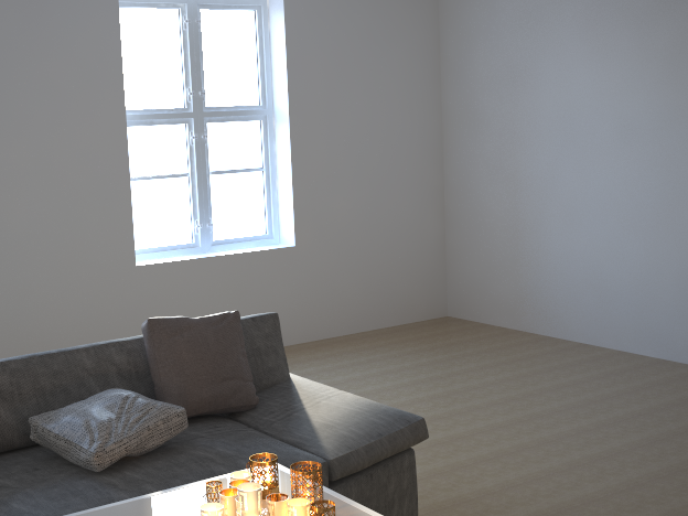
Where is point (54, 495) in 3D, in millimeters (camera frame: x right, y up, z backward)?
(-875, -720, -2908)

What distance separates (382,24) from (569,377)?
9.45ft

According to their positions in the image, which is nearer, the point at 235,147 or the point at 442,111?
the point at 235,147

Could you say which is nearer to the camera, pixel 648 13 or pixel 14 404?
pixel 14 404

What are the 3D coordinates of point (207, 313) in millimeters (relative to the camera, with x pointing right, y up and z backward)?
(-901, -368, -6419)

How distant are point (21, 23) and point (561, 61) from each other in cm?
342

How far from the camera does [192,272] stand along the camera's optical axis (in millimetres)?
6324

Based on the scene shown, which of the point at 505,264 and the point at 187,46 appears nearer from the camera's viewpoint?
the point at 187,46

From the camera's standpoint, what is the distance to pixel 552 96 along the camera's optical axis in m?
6.58

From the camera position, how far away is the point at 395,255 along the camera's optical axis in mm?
7310

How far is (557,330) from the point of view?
6782mm

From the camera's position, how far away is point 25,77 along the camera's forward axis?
5.57 m

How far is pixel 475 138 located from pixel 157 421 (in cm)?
450

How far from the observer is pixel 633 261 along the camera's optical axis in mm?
6216

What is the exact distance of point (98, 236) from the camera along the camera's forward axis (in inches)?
233

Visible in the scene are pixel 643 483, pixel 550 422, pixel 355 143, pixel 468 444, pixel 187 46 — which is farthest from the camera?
pixel 355 143

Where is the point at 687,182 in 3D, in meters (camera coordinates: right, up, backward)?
(1.98, 0.44, -5.85)

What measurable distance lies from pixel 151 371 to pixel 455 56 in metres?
4.41

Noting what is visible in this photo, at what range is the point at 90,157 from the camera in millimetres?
5847

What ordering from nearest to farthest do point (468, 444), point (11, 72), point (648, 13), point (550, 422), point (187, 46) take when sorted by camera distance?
1. point (468, 444)
2. point (550, 422)
3. point (11, 72)
4. point (648, 13)
5. point (187, 46)

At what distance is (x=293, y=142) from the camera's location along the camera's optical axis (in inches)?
264

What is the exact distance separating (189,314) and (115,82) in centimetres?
157

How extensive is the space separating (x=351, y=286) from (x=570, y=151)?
1778 millimetres
